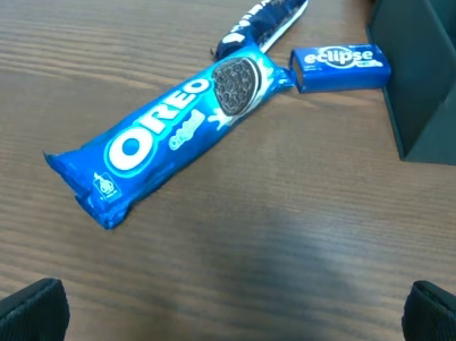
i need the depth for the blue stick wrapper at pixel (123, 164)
Around 21.5 centimeters.
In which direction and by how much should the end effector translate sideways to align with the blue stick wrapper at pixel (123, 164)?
Close to 6.4 centimeters left.
